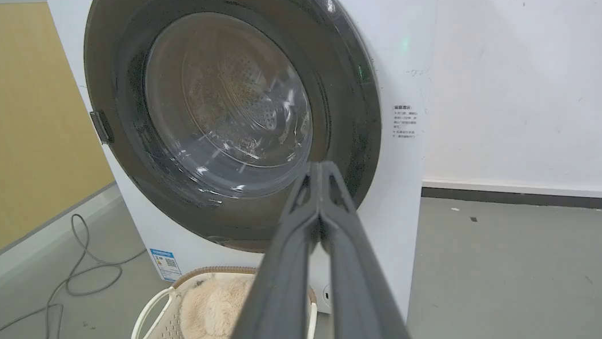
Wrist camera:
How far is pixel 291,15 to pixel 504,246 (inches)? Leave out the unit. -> 32.6
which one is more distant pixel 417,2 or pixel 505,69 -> pixel 505,69
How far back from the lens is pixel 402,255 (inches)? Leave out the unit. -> 18.8
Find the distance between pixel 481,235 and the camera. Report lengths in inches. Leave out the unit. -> 31.6
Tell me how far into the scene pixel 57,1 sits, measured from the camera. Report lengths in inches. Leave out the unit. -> 17.2
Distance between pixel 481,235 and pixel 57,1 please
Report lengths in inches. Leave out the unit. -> 43.3
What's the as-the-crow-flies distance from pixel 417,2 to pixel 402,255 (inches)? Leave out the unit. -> 15.1
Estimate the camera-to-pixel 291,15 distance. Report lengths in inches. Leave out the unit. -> 12.1
